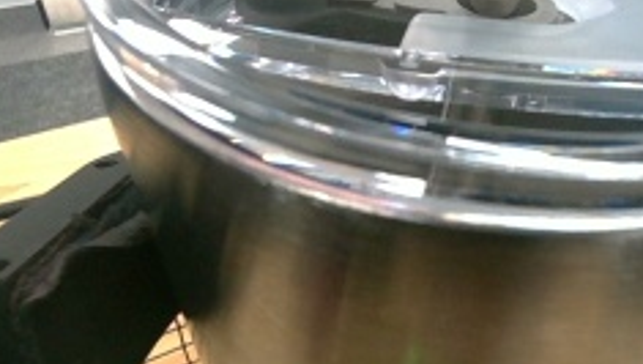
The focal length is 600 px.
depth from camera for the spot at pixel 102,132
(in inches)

13.8 inches

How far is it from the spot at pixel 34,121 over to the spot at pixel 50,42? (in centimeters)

31.0 centimeters

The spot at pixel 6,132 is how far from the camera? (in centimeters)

131.5 centimeters

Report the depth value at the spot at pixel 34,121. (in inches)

52.9 inches

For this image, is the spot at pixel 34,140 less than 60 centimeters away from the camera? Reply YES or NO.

YES

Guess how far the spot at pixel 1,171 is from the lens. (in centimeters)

33.0 centimeters

